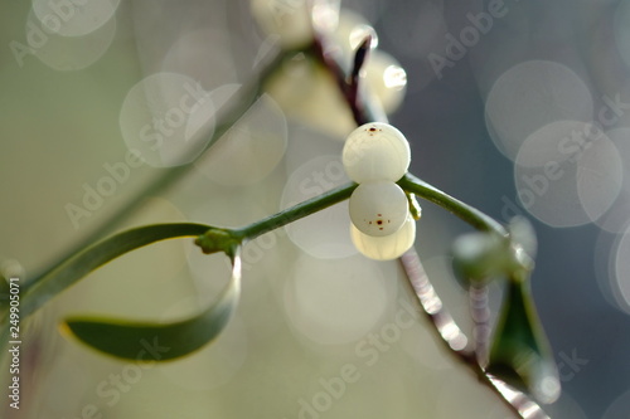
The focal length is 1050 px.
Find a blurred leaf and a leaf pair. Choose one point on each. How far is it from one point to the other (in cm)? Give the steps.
Blurred leaf: at (98, 258), depth: about 12.6 cm
Leaf pair: at (137, 331), depth: about 11.6 cm
Gap across the image: about 1.0 cm
Depth gap = 12.6 - 11.6 = 1.0 cm
Straight-line distance = sqrt(gap across the image^2 + depth gap^2) = sqrt(1.0^2 + 1.0^2) = 1.4 cm
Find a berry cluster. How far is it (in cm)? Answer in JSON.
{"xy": [378, 191], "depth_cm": 12.8}
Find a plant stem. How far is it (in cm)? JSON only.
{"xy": [171, 173], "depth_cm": 15.9}
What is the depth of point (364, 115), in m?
0.151
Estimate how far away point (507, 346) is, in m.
0.113
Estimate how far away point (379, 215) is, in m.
0.128
